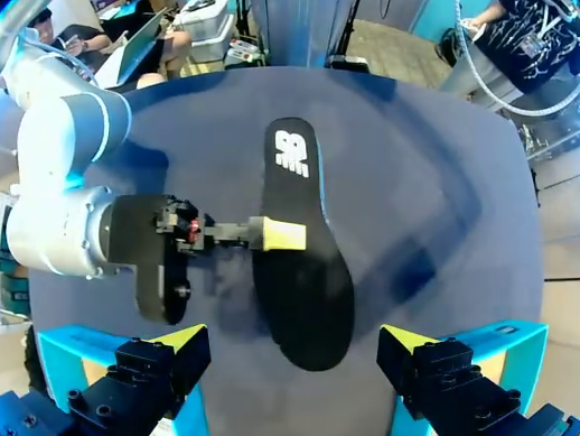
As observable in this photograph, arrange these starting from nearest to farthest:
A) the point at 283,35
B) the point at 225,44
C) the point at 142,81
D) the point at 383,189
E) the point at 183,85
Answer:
the point at 383,189 < the point at 183,85 < the point at 283,35 < the point at 142,81 < the point at 225,44

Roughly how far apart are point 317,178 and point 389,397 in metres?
0.46

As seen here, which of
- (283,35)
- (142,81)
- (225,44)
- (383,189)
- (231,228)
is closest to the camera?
(231,228)

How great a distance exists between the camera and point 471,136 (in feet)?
1.60

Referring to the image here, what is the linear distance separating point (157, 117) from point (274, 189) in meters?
0.46

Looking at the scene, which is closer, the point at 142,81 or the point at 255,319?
the point at 255,319

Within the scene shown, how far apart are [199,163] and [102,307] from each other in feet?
1.30

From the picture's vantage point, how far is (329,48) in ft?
2.55

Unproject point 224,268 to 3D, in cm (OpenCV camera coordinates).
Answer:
(-11.8, 8.9, 40.9)

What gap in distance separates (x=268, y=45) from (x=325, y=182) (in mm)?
706

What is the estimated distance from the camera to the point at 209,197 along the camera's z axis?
43.6 centimetres

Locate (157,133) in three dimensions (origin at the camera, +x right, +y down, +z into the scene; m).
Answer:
(-0.309, -0.203, 0.469)

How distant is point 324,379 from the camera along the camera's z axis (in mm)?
364

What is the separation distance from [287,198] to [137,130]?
49.9 cm

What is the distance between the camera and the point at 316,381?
0.36m

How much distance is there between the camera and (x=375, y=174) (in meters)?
0.45

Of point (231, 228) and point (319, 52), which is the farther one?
point (319, 52)

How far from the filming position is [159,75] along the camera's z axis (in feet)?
2.55

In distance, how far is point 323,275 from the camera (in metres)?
0.20

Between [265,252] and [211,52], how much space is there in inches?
70.11

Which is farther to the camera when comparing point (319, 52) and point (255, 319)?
point (319, 52)

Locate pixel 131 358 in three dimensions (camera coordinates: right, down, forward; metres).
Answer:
(-0.057, 0.048, 0.059)

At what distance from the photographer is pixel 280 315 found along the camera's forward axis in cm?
19.4
